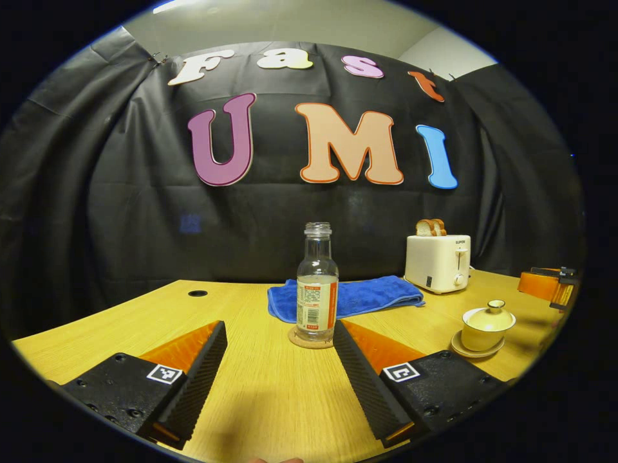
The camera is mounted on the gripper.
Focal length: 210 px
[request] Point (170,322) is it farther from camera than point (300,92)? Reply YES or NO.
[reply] NO
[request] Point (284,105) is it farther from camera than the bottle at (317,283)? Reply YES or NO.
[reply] YES
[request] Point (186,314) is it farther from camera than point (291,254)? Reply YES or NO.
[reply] NO
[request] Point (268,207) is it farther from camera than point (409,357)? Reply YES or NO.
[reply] YES
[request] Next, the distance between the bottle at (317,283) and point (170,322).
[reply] 0.289 m
